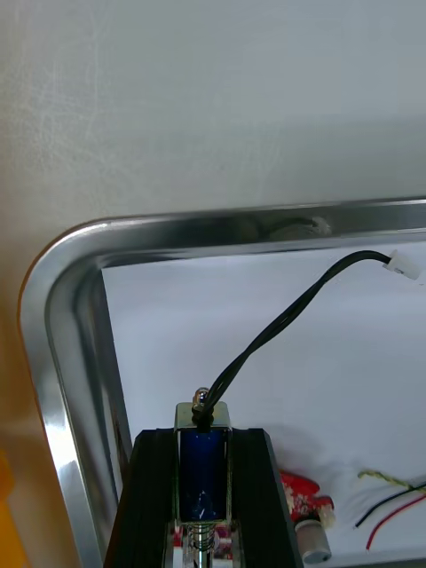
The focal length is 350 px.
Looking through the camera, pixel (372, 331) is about 16.6 cm away.
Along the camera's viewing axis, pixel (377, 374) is 17.3 cm out.
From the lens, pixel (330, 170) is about 14.4 cm away.
